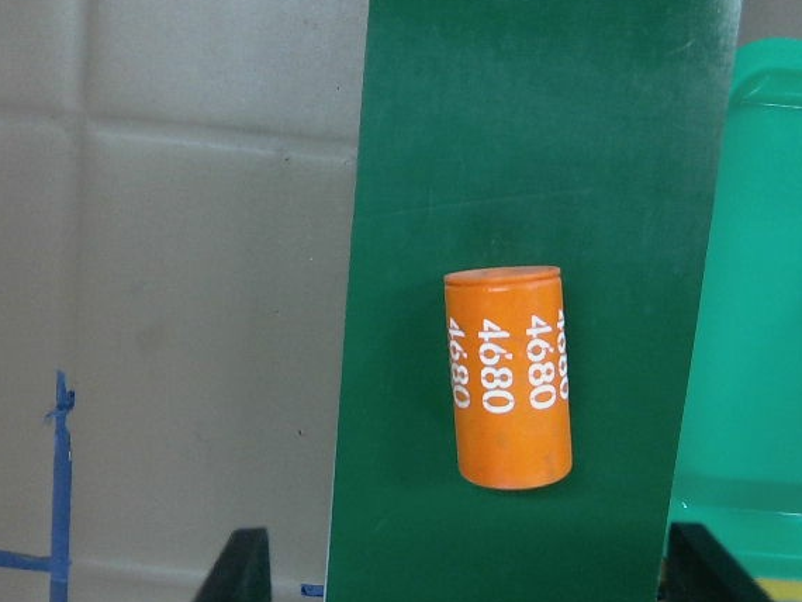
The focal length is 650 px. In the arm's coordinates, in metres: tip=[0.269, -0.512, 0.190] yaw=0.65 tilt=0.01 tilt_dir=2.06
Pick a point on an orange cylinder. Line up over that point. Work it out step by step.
Orange cylinder: pixel (505, 311)
Where the gripper would land: (445, 418)
Error right in the picture ≈ 0.021 m
Error up in the picture ≈ 0.049 m
Picture right, in the arm's axes = (cos(yaw), sin(yaw)) = (cos(0.65), sin(0.65)) = (0.796, 0.605)
Picture up, in the arm's axes = (-sin(yaw), cos(yaw)) = (-0.605, 0.796)
Move = error right × picture right + error up × picture up = 0.021 × (0.796, 0.605) + 0.049 × (-0.605, 0.796) = (-0.013, 0.052) m
Target = tip + move = (0.269, -0.512) + (-0.013, 0.052) = (0.256, -0.460) m
Length of the move = √((-0.013)² + 0.052²) = 0.054 m
Lined up already (within 0.02 m)? 0.054 ≥ 0.02, so no
